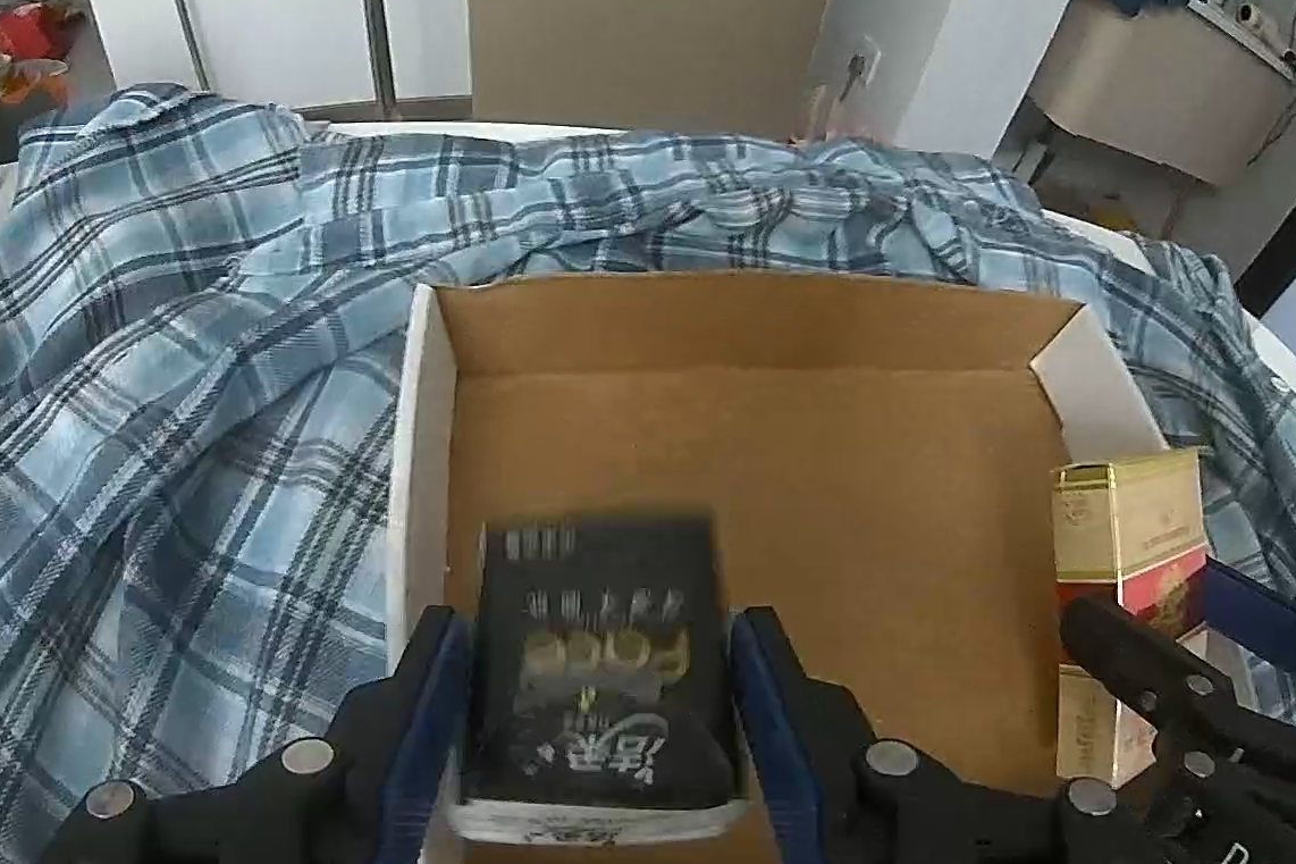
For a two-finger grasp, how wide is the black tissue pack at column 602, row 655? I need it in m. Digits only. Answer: 0.041
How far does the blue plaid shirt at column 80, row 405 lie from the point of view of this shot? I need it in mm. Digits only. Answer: 178
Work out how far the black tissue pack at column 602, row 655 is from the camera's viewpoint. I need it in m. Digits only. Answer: 0.108
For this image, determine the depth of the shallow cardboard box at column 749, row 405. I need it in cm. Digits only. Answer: 22.3
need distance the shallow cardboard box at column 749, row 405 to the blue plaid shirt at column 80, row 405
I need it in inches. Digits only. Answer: 8.6
